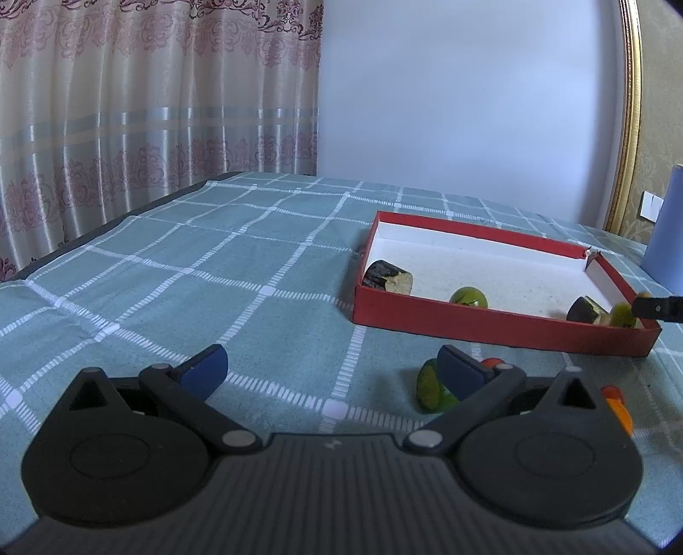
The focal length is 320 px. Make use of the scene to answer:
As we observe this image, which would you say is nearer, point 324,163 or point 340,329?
point 340,329

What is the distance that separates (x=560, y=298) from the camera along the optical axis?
0.941 feet

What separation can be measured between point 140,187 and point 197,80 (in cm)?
37.8

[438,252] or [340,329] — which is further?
[438,252]

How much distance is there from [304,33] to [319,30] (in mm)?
68

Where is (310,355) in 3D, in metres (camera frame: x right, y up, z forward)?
(-0.015, -0.057, 0.208)

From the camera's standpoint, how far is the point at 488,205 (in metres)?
0.607

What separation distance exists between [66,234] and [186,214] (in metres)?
0.490

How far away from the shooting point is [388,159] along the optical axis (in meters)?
1.200

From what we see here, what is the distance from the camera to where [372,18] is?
0.975 metres

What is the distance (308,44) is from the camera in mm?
1117

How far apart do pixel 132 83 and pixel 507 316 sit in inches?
38.48

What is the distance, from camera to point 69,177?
22.63 inches

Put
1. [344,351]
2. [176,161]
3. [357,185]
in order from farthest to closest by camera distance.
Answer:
[176,161]
[357,185]
[344,351]

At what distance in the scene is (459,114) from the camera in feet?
3.268

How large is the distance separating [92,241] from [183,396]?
0.405 metres

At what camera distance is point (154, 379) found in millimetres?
81

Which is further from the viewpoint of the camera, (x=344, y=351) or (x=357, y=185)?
(x=357, y=185)

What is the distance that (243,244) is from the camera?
14.03 inches

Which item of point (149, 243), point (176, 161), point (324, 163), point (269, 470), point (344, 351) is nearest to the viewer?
point (269, 470)

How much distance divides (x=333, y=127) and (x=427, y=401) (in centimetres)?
129.1

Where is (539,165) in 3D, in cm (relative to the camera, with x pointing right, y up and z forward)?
(73.9, 37.3, 91.8)

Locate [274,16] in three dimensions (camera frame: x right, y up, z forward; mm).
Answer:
(-227, 992, 936)
